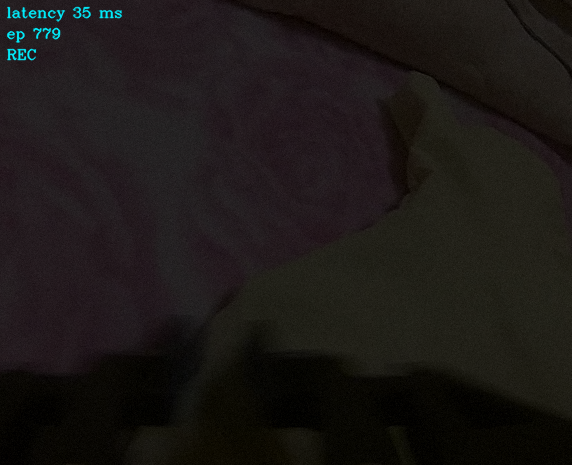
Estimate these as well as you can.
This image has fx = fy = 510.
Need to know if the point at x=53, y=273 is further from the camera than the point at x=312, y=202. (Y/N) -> N
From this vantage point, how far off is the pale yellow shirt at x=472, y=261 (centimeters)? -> 25.4 cm
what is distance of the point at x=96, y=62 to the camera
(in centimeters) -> 19.8 cm
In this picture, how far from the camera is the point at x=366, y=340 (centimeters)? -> 18.7 cm
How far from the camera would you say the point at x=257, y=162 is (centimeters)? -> 22.1 cm
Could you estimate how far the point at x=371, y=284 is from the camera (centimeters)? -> 20.8 cm
